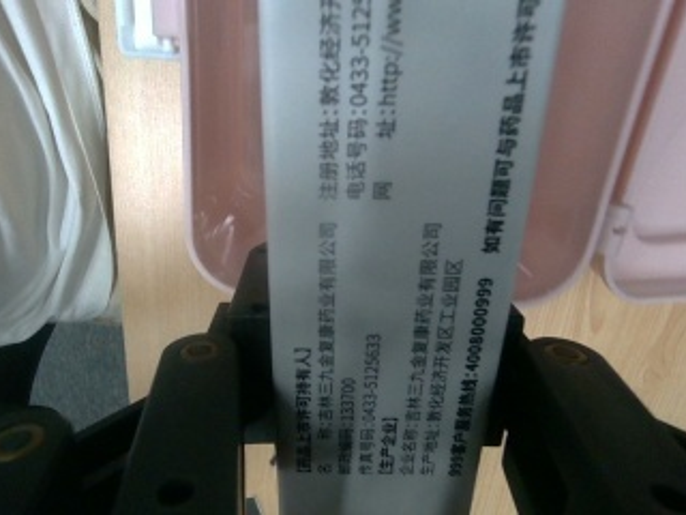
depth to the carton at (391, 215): 0.063 m.
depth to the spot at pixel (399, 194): 0.062 m.
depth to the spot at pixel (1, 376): 0.422 m.
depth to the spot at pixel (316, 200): 0.062 m.
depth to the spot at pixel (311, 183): 0.061 m.
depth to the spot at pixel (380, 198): 0.062 m.
